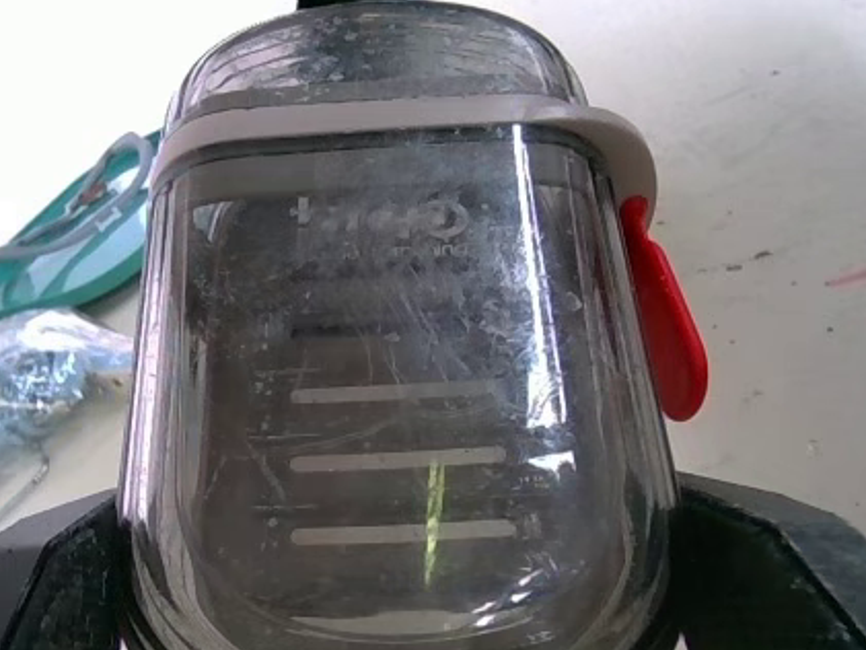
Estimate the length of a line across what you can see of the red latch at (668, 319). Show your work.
Physical size ≈ 3.0 cm
Opposite edges: (638, 198), (692, 416)
Size in the image = √((692 − 638)² + (416 − 198)²) = 225 px
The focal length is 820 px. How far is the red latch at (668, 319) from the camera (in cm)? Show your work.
Depth = focal length × physical size / size in the image = 820 × 3.0 / 225 = 10.9 cm
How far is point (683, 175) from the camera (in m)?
0.278
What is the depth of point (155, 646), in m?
0.088
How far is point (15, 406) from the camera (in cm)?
39.2
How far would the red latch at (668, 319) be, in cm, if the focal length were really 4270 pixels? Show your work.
Depth = focal length × physical size / size in the image = 4270 × 3.0 / 225 = 56.9 cm
